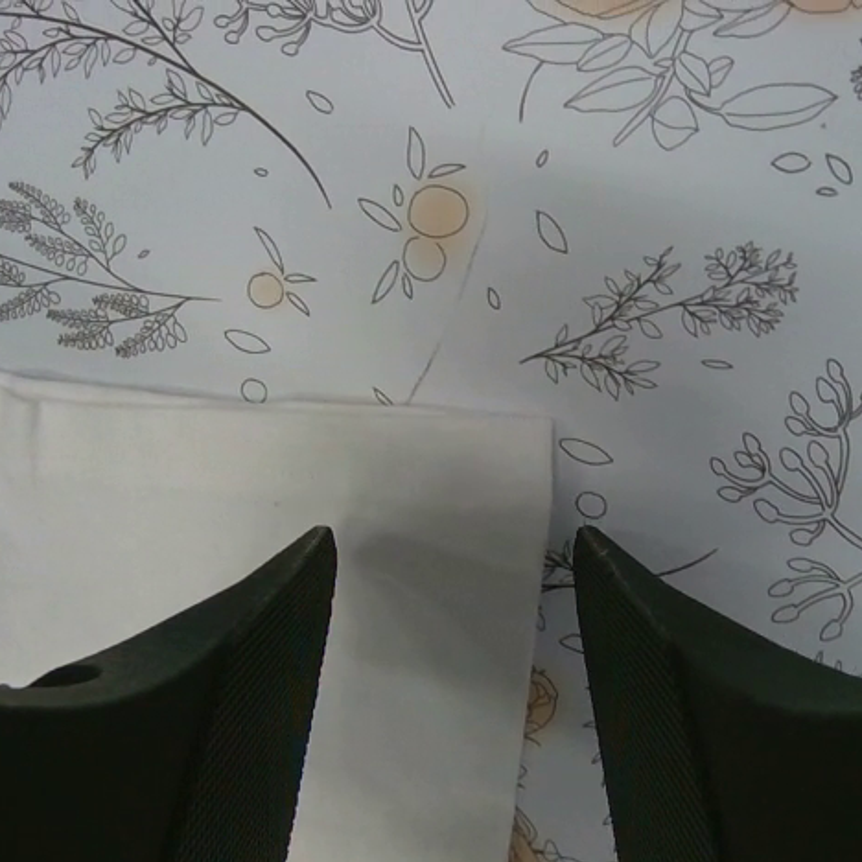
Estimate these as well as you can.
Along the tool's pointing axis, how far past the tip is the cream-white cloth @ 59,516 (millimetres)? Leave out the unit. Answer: 19
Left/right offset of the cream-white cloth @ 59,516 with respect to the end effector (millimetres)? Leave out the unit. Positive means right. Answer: -97
